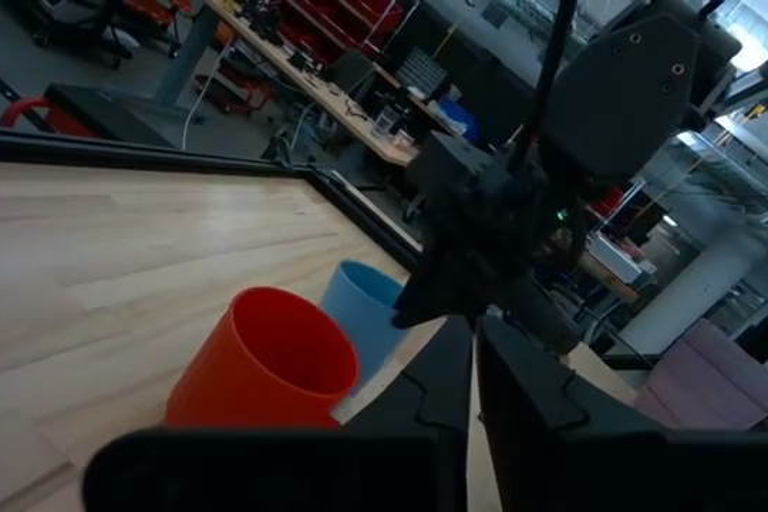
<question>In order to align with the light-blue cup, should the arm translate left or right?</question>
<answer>Left.</answer>
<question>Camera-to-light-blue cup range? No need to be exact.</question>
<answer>33cm.</answer>
